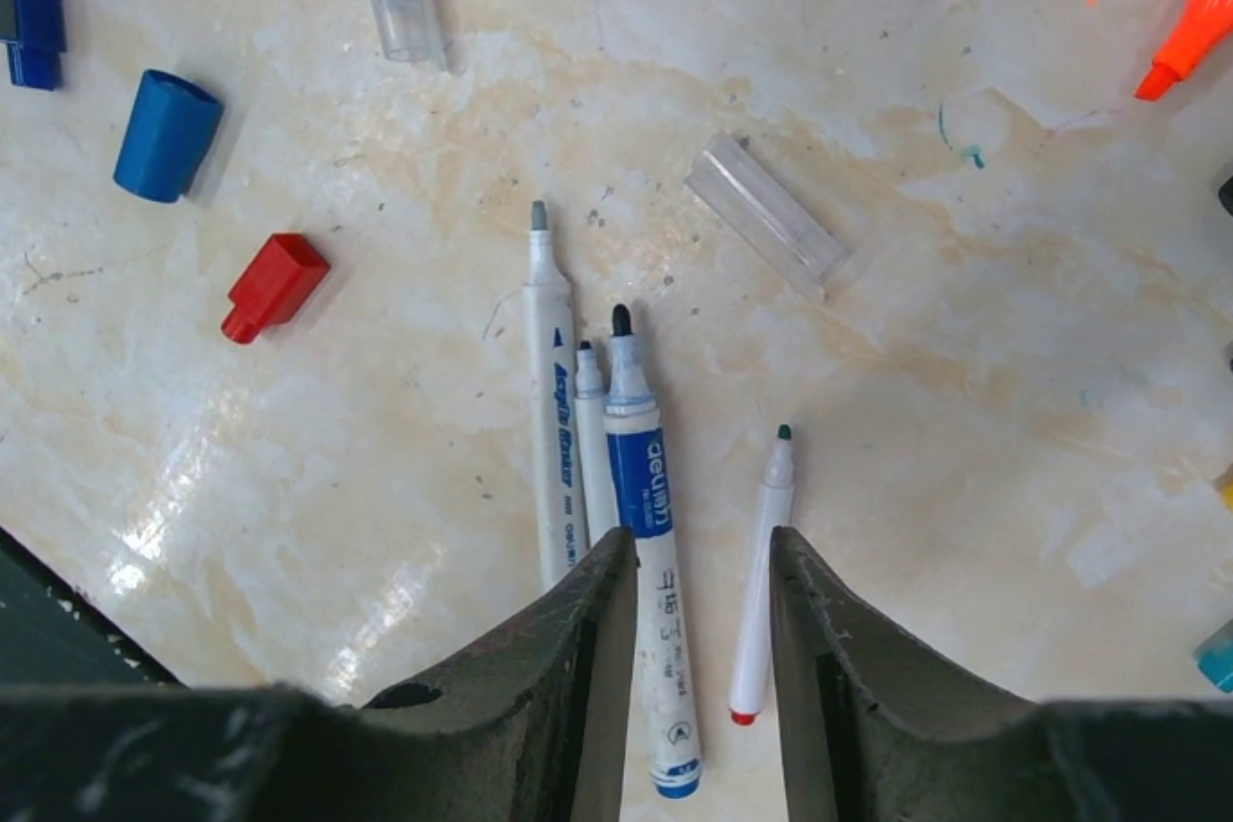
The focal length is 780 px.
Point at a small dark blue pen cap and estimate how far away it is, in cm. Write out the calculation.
Pixel: (177, 112)
Endpoints: (148, 198), (186, 82)
Size in pixels = sqrt((186 - 148)**2 + (198 - 82)**2) = 122 px
Physical size ~ 3.2 cm
Depth = focal length * physical size / size in pixels = 780 * 3.2 / 122 = 20.5 cm
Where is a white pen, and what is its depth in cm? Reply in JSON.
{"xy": [773, 502], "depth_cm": 20.2}
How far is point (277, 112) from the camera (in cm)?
20.5
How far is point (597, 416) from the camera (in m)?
0.202
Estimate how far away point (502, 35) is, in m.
0.188
